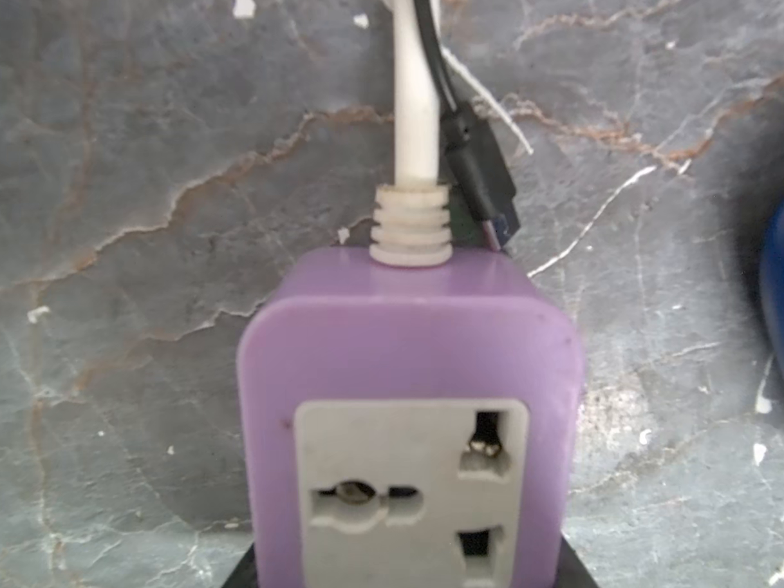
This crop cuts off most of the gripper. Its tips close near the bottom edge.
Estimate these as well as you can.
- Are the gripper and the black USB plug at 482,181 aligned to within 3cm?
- no
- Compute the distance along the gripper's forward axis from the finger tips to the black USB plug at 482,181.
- roughly 14mm
